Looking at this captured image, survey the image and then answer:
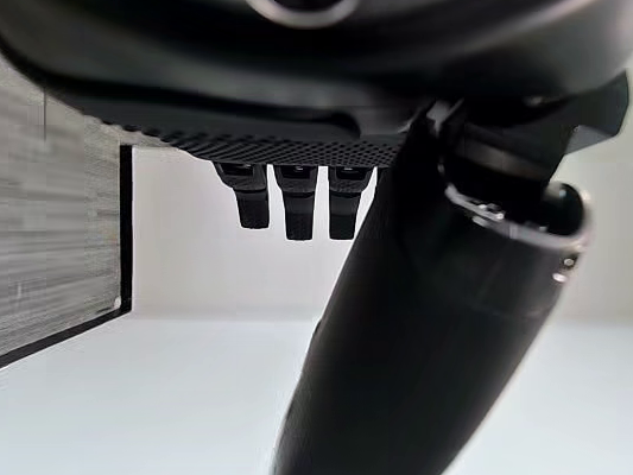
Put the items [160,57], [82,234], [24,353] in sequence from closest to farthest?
[160,57] → [24,353] → [82,234]

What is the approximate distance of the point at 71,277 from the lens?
1.093 metres

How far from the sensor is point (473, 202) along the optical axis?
0.195ft

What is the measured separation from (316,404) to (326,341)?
15 mm

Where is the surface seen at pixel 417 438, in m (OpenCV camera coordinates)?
(0.021, 0.041, 0.074)

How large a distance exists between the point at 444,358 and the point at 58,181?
4.114 ft

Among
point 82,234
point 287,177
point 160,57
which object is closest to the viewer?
point 160,57

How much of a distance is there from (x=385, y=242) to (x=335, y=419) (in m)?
0.043

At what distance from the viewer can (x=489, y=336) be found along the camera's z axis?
60 millimetres

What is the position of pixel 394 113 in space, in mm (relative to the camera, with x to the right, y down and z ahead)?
(13, -21, 61)

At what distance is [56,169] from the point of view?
3.409 feet

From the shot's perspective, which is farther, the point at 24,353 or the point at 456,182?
the point at 24,353

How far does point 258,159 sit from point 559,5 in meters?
0.076

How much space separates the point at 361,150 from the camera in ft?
0.277

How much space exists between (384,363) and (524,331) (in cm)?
2.6

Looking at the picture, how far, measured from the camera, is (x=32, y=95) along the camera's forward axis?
3.155 ft

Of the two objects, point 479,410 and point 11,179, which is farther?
point 11,179

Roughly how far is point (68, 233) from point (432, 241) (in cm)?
126.7

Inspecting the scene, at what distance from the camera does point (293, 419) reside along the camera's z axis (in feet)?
0.307

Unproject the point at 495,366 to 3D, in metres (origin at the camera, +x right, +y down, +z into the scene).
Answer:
(0.032, 0.023, 0.063)

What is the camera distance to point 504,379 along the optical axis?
68 millimetres

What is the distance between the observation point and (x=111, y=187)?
126.4 centimetres

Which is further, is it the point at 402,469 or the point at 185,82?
the point at 402,469
